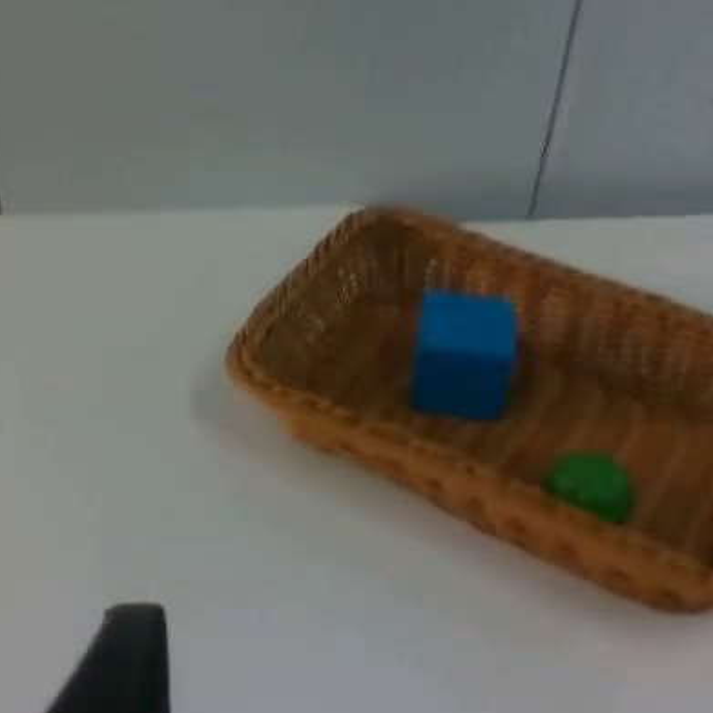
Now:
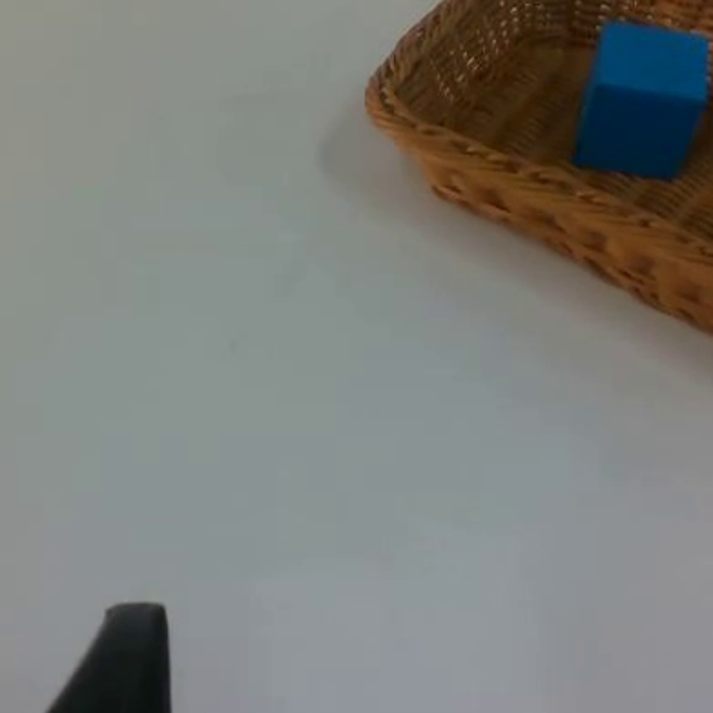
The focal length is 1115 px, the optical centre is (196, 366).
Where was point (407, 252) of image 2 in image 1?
[273, 496]
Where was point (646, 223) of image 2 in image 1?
[471, 469]
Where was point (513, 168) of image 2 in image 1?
[355, 422]
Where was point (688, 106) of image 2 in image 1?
[500, 362]
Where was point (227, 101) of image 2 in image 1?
[106, 360]
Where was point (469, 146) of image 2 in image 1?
[318, 403]
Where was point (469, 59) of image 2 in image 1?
[316, 320]
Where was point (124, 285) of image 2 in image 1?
[15, 540]
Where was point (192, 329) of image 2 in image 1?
[79, 580]
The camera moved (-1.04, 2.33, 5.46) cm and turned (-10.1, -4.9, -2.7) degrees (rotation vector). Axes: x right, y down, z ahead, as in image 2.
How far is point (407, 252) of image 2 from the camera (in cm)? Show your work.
In image 1: (273, 496)
Lens distortion: small
Corrected for the turn = (273, 496) rotated by (10.1, 4.9, 2.7) degrees = (368, 305)
Disparity in y = 305 − 252 = 53 px
Pixels from centre = 305 − 366 = -61 px
Depth = (focal length × move down − pixels from centre × move ahead) / disparity = (1115 × 2.33 − (-61) × 5.46) / 53 = (2597.95 − (-333.06)) / 53 = 2931.01 / 53 = 55.3 cm
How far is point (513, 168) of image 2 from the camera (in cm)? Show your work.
In image 1: (355, 422)
Lens distortion: small
Corrected for the turn = (355, 422) rotated by (10.1, 4.9, 2.7) degrees = (457, 234)
Disparity in y = 234 − 168 = 66 px
Pixels from centre = 234 − 366 = -132 px
Depth = (focal length × move down − pixels from centre × move ahead) / disparity = (1115 × 2.33 − (-132) × 5.46) / 66 = (2597.95 − (-720.72)) / 66 = 3318.67 / 66 = 50.3 cm
